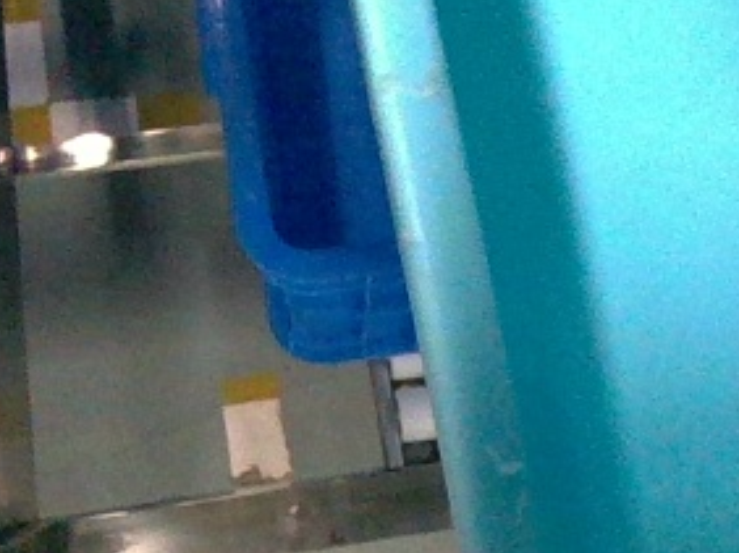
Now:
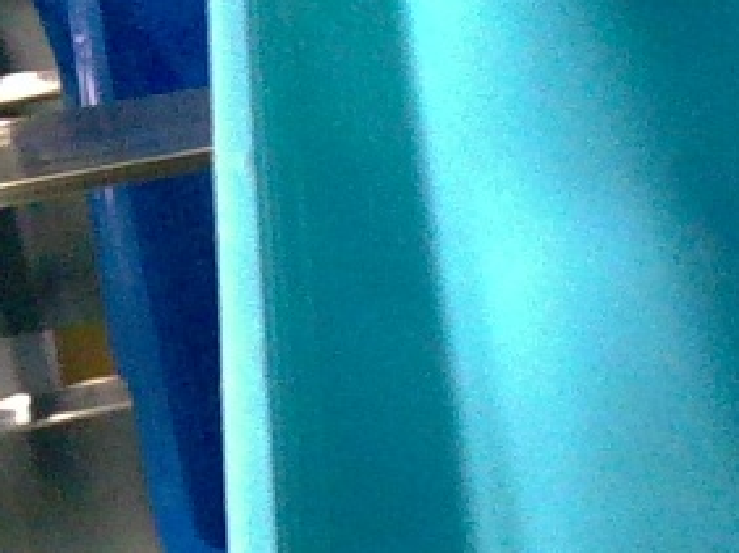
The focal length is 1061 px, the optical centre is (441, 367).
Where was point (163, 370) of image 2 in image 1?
[250, 74]
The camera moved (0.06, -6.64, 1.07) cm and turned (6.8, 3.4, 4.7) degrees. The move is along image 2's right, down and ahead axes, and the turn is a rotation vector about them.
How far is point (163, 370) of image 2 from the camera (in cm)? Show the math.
Same point in image 1: (250, 74)
Lens distortion: small
With the camera's turn undone = (250, 74) rotated by (-6.8, -3.4, -4.7) degrees = (172, 222)
Shift in y = 222 - 370 = -148 px
Pixels from centre = 222 - 367 = -145 px
Depth = (focal length * move down - pixels from centre * move ahead) / shift = (1061 * (-6.64) - (-145) * 1.07) / (-148) = (-7045.04 - (-155.15)) / (-148) = -6889.89 / (-148) = 46.6 cm
